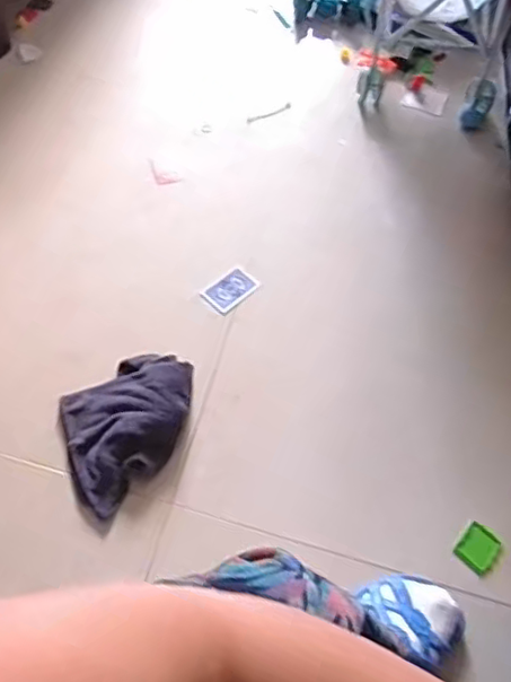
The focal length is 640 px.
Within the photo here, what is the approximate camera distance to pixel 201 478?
884mm

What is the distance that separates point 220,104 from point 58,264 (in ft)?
1.666

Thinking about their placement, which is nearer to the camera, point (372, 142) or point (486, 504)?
point (486, 504)

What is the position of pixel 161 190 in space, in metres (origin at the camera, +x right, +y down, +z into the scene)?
(-0.174, -0.280, 1.165)

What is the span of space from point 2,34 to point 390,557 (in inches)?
50.51

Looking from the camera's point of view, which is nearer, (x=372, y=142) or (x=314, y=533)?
(x=314, y=533)

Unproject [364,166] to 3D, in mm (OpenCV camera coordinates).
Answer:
(215, -343, 1241)

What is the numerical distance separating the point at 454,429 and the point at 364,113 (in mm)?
735

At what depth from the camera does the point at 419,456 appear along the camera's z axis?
35.23 inches

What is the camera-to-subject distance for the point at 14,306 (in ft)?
3.548

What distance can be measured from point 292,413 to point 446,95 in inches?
33.88

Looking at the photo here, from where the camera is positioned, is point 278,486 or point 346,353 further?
point 346,353

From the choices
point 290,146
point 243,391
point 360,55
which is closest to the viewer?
point 243,391

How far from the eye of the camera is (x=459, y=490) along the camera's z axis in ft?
2.964

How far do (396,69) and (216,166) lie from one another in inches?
20.57

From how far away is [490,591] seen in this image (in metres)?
0.856

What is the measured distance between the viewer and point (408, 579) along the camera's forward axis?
83.1 centimetres

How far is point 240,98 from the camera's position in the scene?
1.329 meters

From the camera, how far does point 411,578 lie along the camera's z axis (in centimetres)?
84.0

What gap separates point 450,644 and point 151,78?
3.848 feet

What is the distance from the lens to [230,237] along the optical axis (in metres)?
1.123

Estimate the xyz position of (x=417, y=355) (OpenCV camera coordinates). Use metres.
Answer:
(0.235, 0.018, 0.947)

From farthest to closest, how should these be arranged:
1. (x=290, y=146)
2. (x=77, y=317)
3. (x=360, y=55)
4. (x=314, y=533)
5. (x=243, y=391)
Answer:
(x=360, y=55) > (x=290, y=146) > (x=77, y=317) > (x=243, y=391) > (x=314, y=533)
